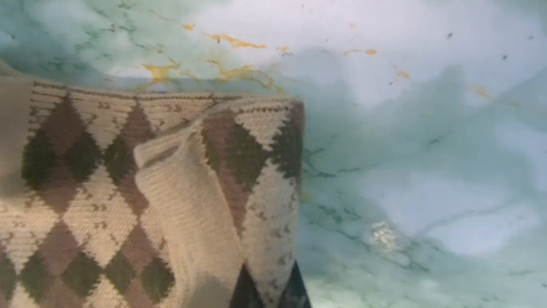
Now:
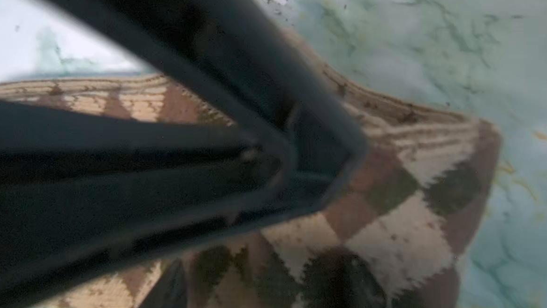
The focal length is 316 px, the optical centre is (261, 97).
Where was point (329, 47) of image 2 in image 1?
[3, 9]
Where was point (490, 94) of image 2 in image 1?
[140, 4]
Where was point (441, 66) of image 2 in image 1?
out of view
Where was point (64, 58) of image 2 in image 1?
out of view
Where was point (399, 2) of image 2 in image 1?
out of view
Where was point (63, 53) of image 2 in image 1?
out of view
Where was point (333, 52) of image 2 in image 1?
[8, 13]
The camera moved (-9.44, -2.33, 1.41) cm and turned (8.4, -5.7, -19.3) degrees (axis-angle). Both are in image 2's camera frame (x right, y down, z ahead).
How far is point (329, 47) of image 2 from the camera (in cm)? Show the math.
Same point in image 1: (3, 9)
Lens distortion: small
Without the rotation = (3, 9) rotated by (-8.4, 5.7, 19.3) degrees = (91, -5)
Parallax in x = 91 - 329 = -238 px
Pixels from centre = 91 - 261 = -170 px
Depth = (focal length * move right - pixels from centre * move ahead) / parallax = (316 * (-9.44) - (-170) * 1.41) / (-238) = (-2983.04 - (-239.7)) / (-238) = -2743.34 / (-238) = 11.5 cm
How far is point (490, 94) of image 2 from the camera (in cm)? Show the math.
Same point in image 1: (140, 4)
Lens distortion: small
Without the rotation = (140, 4) rotated by (-8.4, 5.7, 19.3) degrees = (205, 27)
Parallax in x = 205 - 490 = -285 px
Pixels from centre = 205 - 261 = -56 px
Depth = (focal length * move right - pixels from centre * move ahead) / parallax = (316 * (-9.44) - (-56) * 1.41) / (-285) = (-2983.04 - (-78.96)) / (-285) = -2904.08 / (-285) = 10.2 cm
